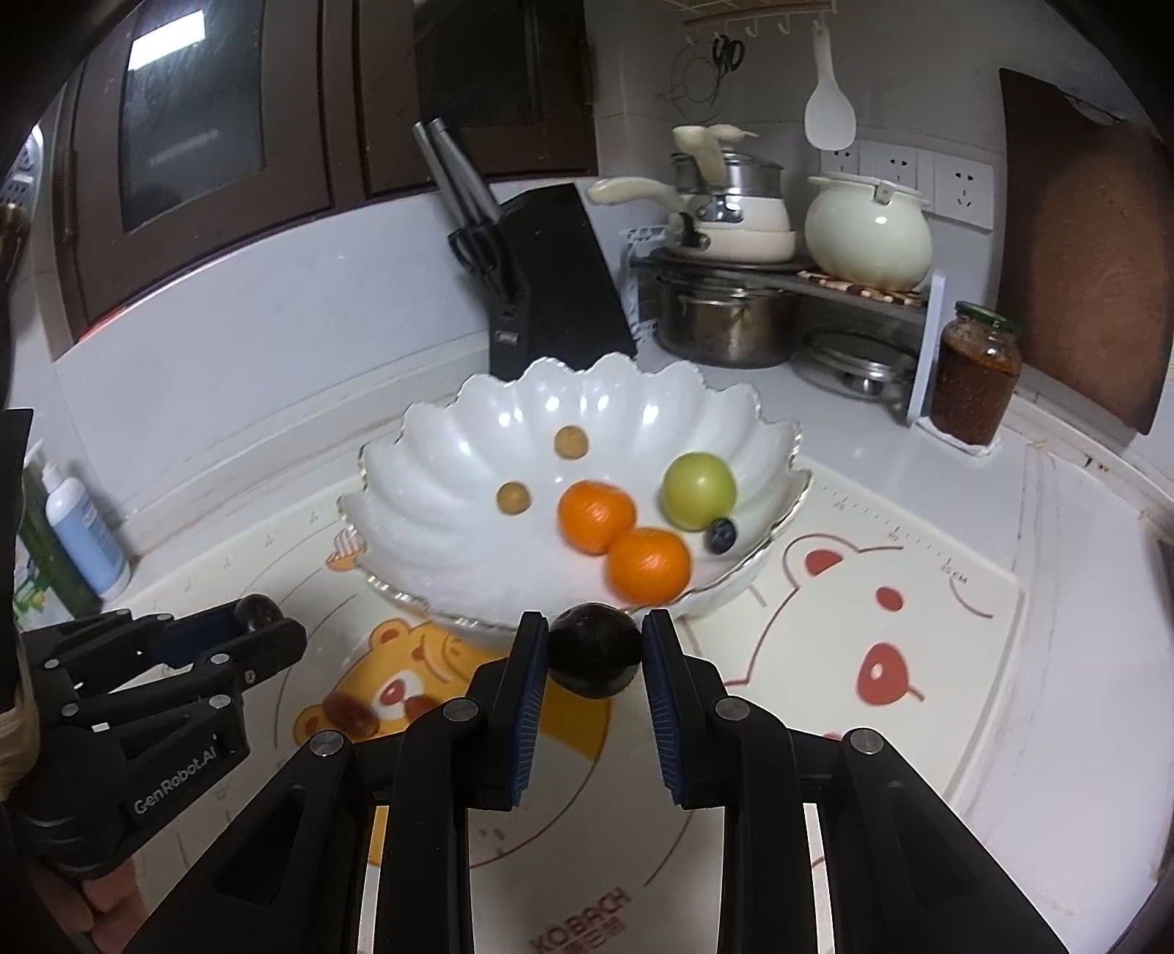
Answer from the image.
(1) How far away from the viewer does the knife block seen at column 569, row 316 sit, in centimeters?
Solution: Close to 45.5 cm.
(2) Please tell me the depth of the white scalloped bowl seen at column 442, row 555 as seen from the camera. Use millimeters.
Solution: It's roughly 278 mm from the lens.
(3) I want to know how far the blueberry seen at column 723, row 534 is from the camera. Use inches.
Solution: 9.9 in or so.
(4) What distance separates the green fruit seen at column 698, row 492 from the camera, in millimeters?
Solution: That's 263 mm.
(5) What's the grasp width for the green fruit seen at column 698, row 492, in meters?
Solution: I'd say 0.049 m.
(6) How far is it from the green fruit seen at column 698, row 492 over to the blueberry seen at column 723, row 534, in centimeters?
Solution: Close to 3.0 cm.
